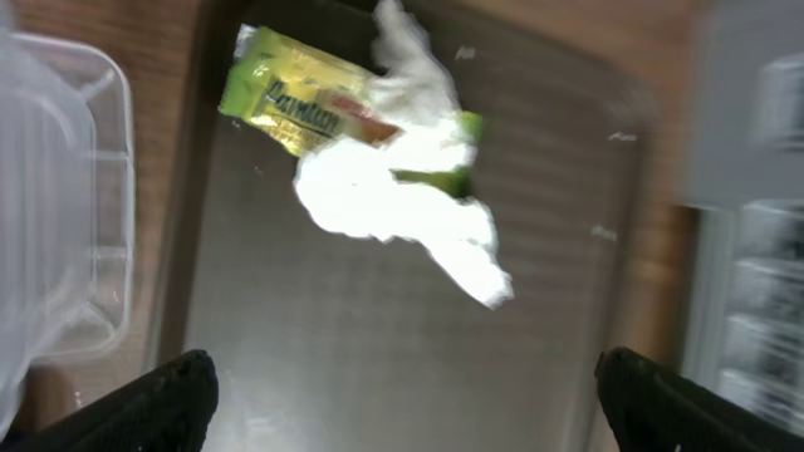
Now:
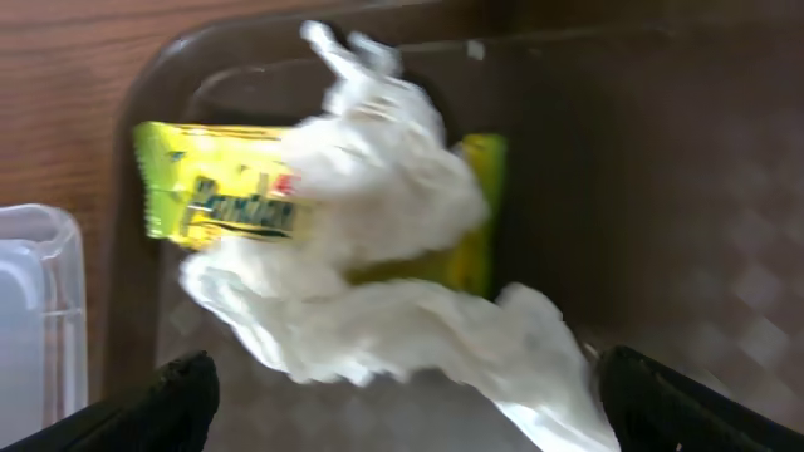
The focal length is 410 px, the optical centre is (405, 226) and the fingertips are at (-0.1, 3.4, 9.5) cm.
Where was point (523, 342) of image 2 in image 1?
[471, 225]
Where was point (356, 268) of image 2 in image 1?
[397, 171]
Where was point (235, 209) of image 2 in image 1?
[299, 109]
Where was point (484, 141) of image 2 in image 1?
[471, 115]
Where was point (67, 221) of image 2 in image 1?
[115, 71]
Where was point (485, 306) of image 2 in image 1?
[457, 203]
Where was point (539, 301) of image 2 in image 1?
[482, 207]
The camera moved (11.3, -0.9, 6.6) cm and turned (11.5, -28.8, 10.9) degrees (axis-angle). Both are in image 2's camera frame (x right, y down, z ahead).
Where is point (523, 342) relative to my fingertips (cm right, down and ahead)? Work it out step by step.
Same point in image 1: (471, 225)
Lens distortion: small
With the camera's turn undone = (471, 225) rotated by (-11.5, 28.8, -10.9) degrees = (735, 280)
Parallax in x = 735 - 523 = 212 px
Pixels from centre = 735 - 405 = 330 px
Depth = (focal length * move right - pixels from centre * move ahead) / parallax = (410 * 11.3 - 330 * 6.6) / 212 = (4633 - 2178) / 212 = 2455 / 212 = 11.6 cm
Right of the camera = (x - centre x) * depth / focal length = (523 - 405) * 11.6 / 410 = 3.3 cm
Down from the camera = (y - centre y) * depth / focal length = (342 - 226) * 11.6 / 410 = 3.3 cm
Offset = (right, down, depth) - fingertips = (3.3, 3.3, 11.6) - (-0.1, 3.4, 9.5) = (3.4, -0.1, 2.1) cm
Would the fingertips close on that exact spot? no
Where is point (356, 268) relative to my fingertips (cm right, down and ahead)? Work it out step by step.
Same point in image 1: (397, 171)
Lens distortion: small
With the camera's turn undone = (397, 171) rotated by (-11.5, 28.8, -10.9) degrees = (615, 235)
Parallax in x = 615 - 356 = 259 px
Pixels from centre = 615 - 405 = 210 px
Depth = (focal length * move right - pixels from centre * move ahead) / parallax = (410 * 11.3 - 210 * 6.6) / 259 = (4633 - 1386) / 259 = 3247 / 259 = 12.5 cm
Right of the camera = (x - centre x) * depth / focal length = (356 - 405) * 12.5 / 410 = -1.5 cm
Down from the camera = (y - centre y) * depth / focal length = (268 - 226) * 12.5 / 410 = 1.3 cm
Offset = (right, down, depth) - fingertips = (-1.5, 1.3, 12.5) - (-0.1, 3.4, 9.5) = (-1.4, -2.1, 3.0) cm
Would the fingertips close on that exact spot? no
